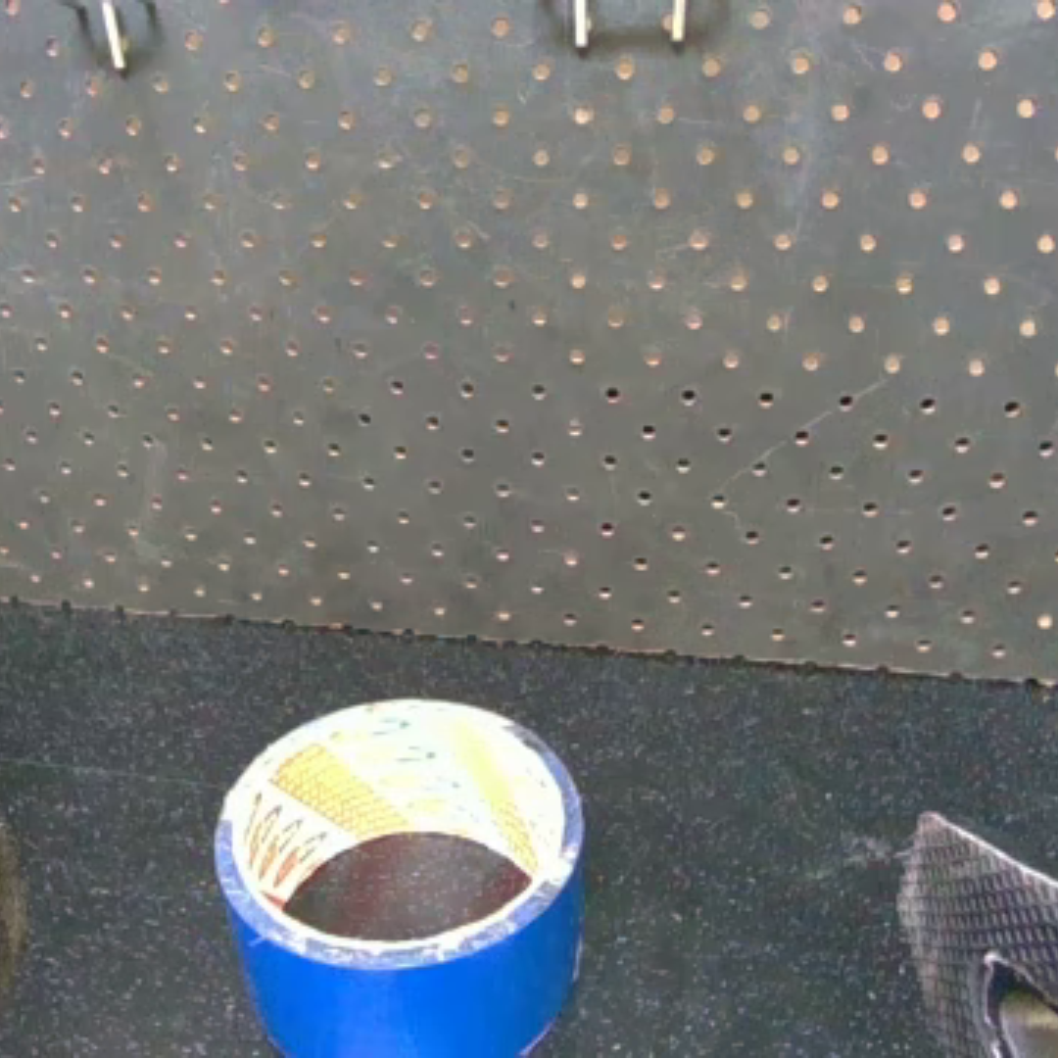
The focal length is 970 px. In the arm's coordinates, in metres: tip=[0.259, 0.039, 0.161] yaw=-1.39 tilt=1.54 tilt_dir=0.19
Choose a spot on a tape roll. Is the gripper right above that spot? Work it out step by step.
Tape roll: at (404, 877)
Going straight down, the gripper lands: below the picture
Error right in the picture: about -0.026 m
Error up in the picture: about 0.129 m
Picture right, in the arm's axes = (cos(yaw), sin(yaw)) = (cos(-1.39), sin(-1.39)) = (0.180, -0.984)
Picture up, in the arm's axes = (-sin(yaw), cos(yaw)) = (0.984, 0.180)
Move = error right * picture right + error up * picture up = -0.026 * (0.180, -0.984) + 0.129 * (0.984, 0.180) = (0.122, 0.049) m
Goal = tip + move = (0.259, 0.039) + (0.122, 0.049) = (0.381, 0.088) m
Distance to move = sqrt(0.122^2 + 0.049^2) = 0.131 m
Lined up (within 0.02 m)? 0.131 >= 0.02, so no
